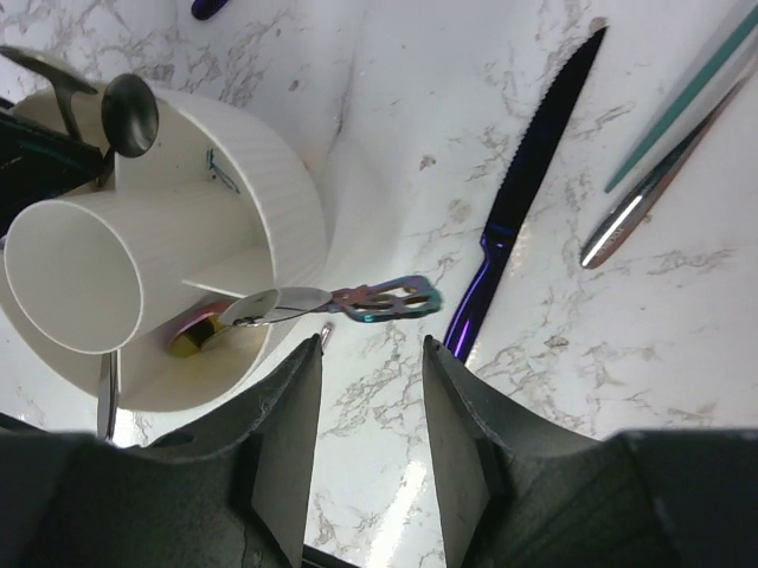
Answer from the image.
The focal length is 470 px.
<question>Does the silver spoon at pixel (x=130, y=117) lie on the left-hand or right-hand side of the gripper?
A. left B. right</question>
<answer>A</answer>
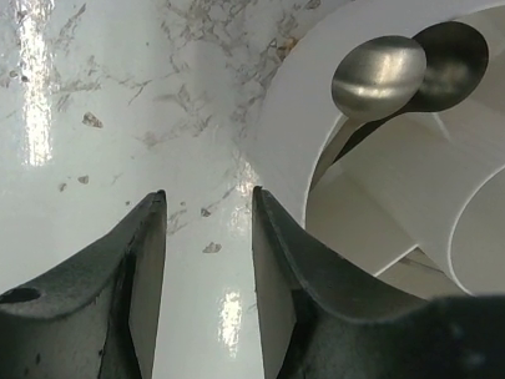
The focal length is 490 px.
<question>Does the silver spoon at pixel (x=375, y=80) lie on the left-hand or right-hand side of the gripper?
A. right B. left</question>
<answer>A</answer>
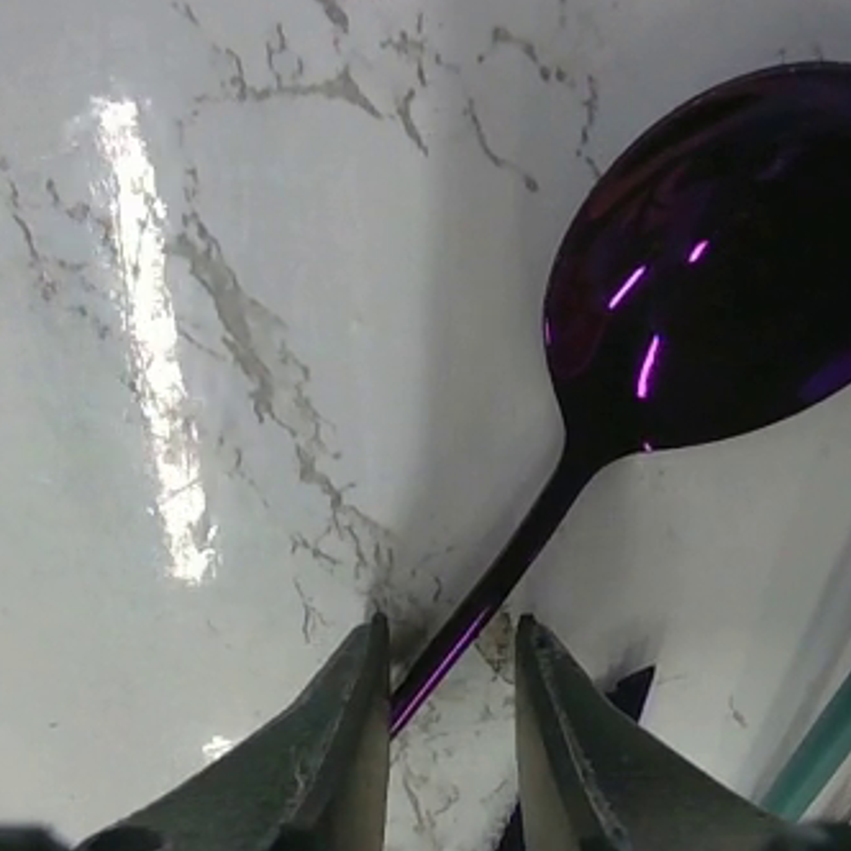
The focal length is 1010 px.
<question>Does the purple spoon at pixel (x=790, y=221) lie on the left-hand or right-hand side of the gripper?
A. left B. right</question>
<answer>B</answer>
